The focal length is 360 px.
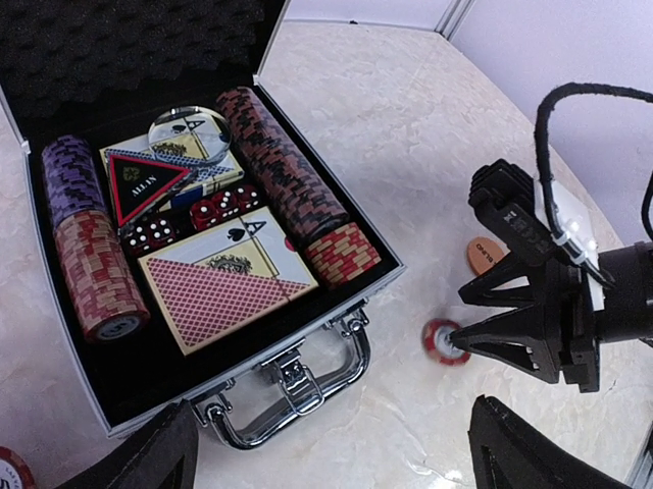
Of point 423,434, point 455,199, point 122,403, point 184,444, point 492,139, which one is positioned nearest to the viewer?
point 184,444

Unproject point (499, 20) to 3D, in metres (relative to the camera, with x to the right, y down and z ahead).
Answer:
(0.333, -0.435, 0.550)

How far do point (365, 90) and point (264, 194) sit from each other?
0.221 metres

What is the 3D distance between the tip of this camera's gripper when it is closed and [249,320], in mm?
109

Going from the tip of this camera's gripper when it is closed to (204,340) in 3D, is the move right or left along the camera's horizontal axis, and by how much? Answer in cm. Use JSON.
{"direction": "left", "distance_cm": 6.7}

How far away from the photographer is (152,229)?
0.205 metres

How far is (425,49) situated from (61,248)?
579mm

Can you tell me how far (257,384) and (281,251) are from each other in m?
0.082

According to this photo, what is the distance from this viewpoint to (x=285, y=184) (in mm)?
230

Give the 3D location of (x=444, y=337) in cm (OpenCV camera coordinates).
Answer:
(8.7, 6.9, 25.3)

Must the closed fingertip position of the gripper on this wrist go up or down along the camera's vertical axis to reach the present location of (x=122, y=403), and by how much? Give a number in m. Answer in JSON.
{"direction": "down", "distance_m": 0.026}

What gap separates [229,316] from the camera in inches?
7.49

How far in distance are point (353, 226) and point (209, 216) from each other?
0.303ft

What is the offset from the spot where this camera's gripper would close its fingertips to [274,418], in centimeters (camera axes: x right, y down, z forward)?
(-3.1, 4.6, 9.0)

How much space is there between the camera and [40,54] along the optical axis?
0.146 m

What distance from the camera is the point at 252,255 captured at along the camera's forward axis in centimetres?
21.3

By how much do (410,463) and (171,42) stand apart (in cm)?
32.8

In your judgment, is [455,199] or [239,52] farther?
[455,199]

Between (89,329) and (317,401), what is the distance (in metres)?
0.129

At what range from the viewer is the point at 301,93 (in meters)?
0.352

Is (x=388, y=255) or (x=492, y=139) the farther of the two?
(x=492, y=139)

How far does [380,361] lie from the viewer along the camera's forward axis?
0.230 meters

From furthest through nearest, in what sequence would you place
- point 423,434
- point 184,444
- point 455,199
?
point 455,199
point 423,434
point 184,444

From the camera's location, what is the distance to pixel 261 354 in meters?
0.176

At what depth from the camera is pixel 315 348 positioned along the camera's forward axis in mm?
220

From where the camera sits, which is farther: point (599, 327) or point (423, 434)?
point (423, 434)

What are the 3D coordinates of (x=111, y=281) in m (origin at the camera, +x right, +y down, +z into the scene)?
(-0.110, 0.019, 0.160)
